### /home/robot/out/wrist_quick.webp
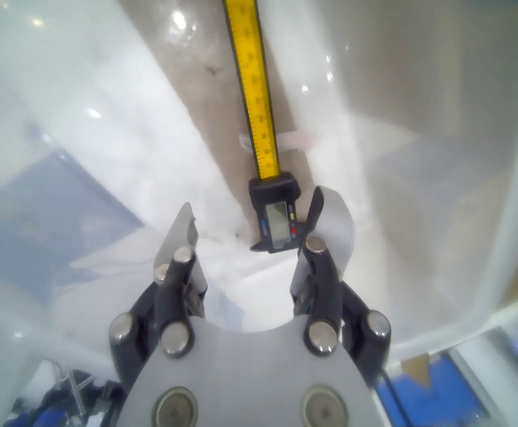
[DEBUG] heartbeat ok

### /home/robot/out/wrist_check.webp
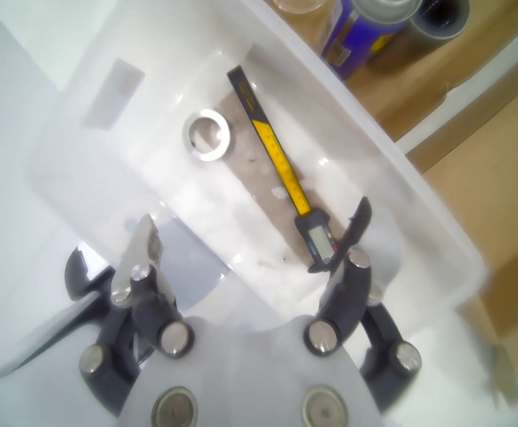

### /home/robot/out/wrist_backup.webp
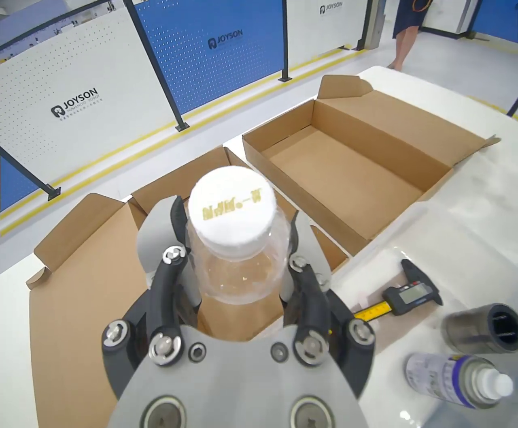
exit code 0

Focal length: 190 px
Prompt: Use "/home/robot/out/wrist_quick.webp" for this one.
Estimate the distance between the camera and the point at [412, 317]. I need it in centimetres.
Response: approx. 11.8 centimetres

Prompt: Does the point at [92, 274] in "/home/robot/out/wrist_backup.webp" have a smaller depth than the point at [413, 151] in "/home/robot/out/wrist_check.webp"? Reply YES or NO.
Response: NO

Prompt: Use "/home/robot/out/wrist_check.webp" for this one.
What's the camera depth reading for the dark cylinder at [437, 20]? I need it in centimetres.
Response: approx. 11.0 centimetres

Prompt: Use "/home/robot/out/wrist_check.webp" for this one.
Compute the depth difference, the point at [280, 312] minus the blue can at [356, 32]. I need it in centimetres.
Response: approx. 14.5 centimetres

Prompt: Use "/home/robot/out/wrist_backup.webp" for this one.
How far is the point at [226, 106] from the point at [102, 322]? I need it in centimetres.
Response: approx. 248.6 centimetres

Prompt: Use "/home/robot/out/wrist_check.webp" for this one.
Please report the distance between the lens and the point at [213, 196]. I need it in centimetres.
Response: approx. 22.5 centimetres

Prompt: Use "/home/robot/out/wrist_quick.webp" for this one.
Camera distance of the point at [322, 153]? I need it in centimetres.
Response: approx. 13.7 centimetres

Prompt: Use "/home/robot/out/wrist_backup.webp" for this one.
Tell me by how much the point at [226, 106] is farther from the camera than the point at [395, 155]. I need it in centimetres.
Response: approx. 192.2 centimetres

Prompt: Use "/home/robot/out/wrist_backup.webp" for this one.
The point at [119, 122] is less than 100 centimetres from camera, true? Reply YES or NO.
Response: NO

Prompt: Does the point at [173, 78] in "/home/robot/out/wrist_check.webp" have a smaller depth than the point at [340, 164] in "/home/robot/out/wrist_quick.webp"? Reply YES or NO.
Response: NO

